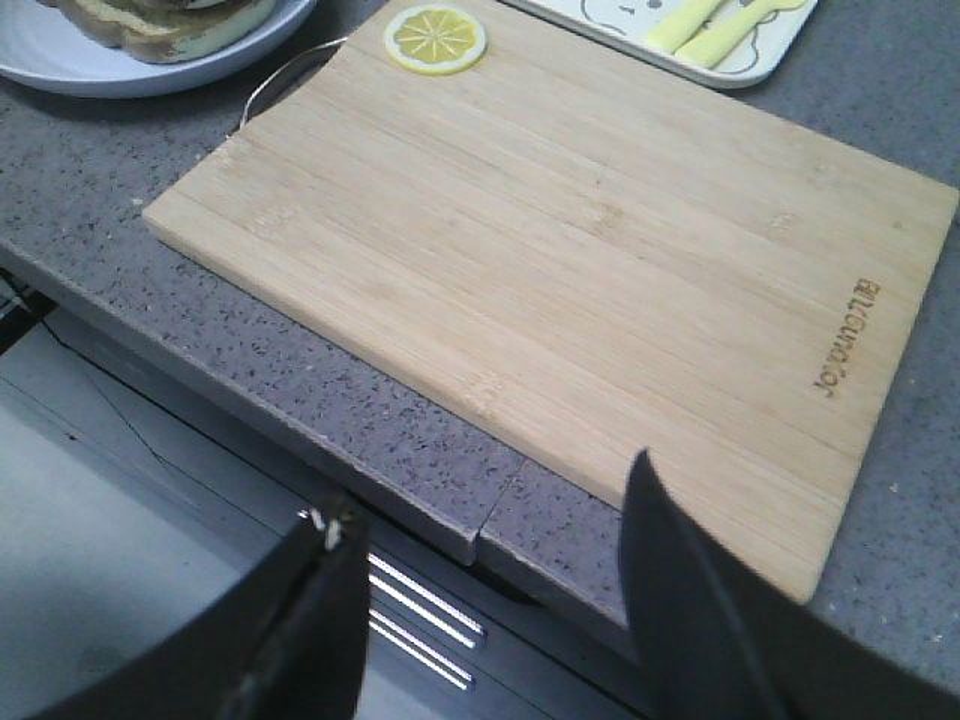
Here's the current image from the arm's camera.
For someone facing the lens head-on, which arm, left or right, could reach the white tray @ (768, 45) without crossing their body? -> left
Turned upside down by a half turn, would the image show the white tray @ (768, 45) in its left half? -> yes
